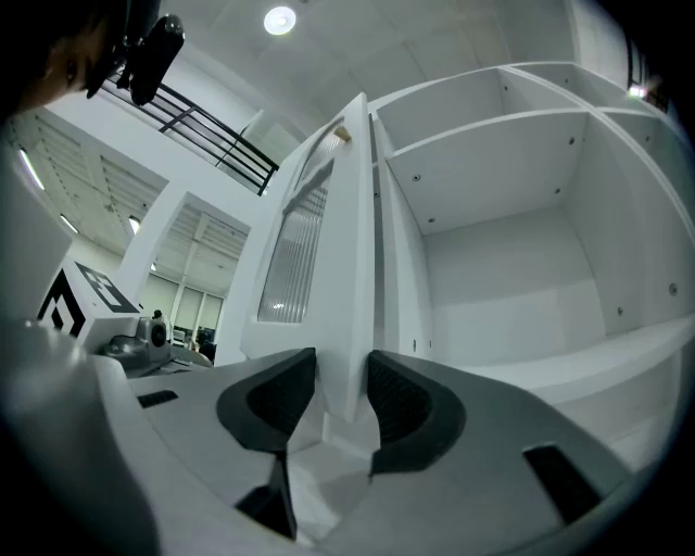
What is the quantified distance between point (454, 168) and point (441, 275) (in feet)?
0.750

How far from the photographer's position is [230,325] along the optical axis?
3.433 ft

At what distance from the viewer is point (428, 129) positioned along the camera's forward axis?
0.379 meters

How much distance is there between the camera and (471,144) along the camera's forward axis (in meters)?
0.179

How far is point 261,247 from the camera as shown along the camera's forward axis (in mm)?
1159

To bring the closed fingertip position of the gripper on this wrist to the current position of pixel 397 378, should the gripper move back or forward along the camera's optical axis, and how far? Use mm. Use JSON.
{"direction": "back", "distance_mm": 40}

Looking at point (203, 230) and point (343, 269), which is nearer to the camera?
point (343, 269)

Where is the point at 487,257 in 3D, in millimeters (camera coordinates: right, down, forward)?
(314, -34, 299)

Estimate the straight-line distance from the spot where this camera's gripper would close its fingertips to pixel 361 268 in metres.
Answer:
0.059

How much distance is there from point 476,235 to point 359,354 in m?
0.408

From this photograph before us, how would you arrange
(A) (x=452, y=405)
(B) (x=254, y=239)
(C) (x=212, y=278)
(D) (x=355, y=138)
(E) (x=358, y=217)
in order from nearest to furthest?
1. (A) (x=452, y=405)
2. (E) (x=358, y=217)
3. (D) (x=355, y=138)
4. (B) (x=254, y=239)
5. (C) (x=212, y=278)

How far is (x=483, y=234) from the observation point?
0.317 metres

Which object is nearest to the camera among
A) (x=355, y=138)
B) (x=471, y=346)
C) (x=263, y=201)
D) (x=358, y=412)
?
(x=358, y=412)

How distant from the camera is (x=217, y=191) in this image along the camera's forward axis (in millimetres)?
1343

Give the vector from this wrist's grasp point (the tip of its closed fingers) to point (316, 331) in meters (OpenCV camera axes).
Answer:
(-0.015, -0.010, 0.008)

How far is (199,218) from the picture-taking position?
1.567 meters

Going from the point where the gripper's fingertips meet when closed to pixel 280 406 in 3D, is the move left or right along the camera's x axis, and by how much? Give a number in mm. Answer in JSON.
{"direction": "left", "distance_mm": 23}

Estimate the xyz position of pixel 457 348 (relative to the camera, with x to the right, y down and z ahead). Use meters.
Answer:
(0.227, 0.153, 0.279)

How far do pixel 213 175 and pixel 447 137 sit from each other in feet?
6.870

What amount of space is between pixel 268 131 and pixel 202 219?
8.532ft

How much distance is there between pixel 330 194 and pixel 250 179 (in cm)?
245.3

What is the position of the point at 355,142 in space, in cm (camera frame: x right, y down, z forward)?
(1.2, -16.4, 17.5)

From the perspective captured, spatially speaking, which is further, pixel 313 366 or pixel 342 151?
pixel 342 151

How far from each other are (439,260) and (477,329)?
180mm

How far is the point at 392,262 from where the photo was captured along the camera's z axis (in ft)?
0.538

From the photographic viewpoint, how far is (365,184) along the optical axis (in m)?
0.144

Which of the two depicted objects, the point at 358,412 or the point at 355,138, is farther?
the point at 355,138
